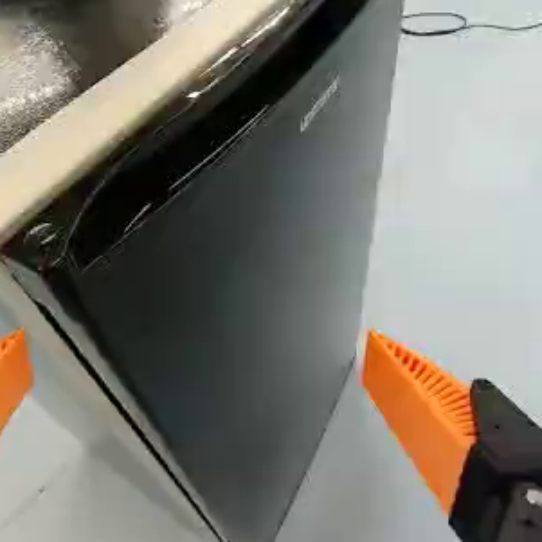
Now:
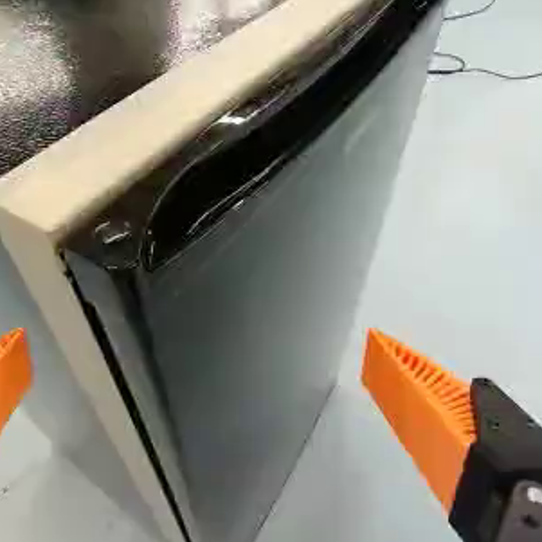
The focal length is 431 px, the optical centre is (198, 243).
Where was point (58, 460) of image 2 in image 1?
[89, 458]
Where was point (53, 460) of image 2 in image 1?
[84, 459]
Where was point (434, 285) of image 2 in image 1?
[449, 252]
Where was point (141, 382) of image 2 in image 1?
[110, 375]
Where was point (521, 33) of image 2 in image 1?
out of view
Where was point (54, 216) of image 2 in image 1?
out of view
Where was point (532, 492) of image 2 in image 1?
on the gripper
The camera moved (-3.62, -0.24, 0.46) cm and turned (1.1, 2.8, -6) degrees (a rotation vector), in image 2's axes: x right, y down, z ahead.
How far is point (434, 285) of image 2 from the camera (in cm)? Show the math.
Match in image 1: (449, 252)
Lens distortion: small
Corrected for the turn = (449, 252) rotated by (-1.1, -2.8, 6) degrees = (419, 284)
Parallax in x = 419 − 434 = -15 px
Pixels from centre = 419 − 198 = 221 px
Depth = (focal length × move right − pixels from centre × move ahead) ÷ parallax = (431 × (-3.62) − 221 × 0.46) ÷ (-15) = (-1560.22 − 101.66) ÷ (-15) = -1661.88 ÷ (-15) = 110.8 cm
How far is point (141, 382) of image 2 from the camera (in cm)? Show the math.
Match in image 1: (110, 375)
Lens distortion: small
Corrected for the turn = (110, 375) rotated by (-1.1, -2.8, 6) degrees = (73, 375)
Parallax in x = 73 − 141 = -68 px
Pixels from centre = 73 − 198 = -125 px
Depth = (focal length × move right − pixels from centre × move ahead) ÷ parallax = (431 × (-3.62) − (-125) × 0.46) ÷ (-68) = (-1560.22 − (-57.5)) ÷ (-68) = -1502.72 ÷ (-68) = 22.1 cm
